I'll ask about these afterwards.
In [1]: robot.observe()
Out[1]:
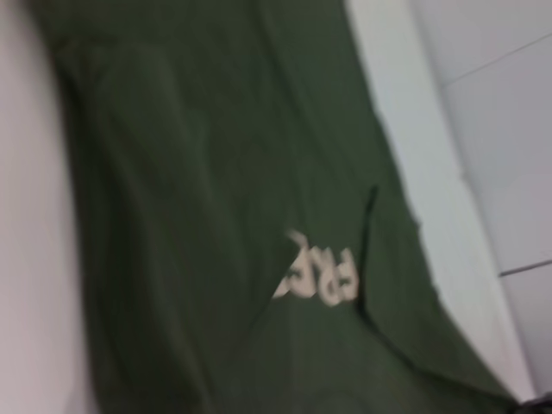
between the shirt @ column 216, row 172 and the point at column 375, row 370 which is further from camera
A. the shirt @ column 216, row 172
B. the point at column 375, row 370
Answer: B
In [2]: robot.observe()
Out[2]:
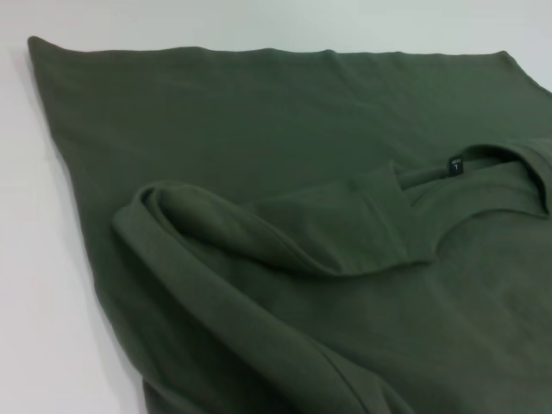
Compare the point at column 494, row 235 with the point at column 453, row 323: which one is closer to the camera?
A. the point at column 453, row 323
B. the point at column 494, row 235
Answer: A
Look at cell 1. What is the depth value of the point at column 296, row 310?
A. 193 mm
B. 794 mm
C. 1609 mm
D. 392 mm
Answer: D
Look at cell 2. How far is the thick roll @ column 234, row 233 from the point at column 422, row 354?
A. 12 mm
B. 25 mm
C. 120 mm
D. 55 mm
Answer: C
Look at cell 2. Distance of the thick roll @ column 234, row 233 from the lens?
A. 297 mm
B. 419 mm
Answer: A
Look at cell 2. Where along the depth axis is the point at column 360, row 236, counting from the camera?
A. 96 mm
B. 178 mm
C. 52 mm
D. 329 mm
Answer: D
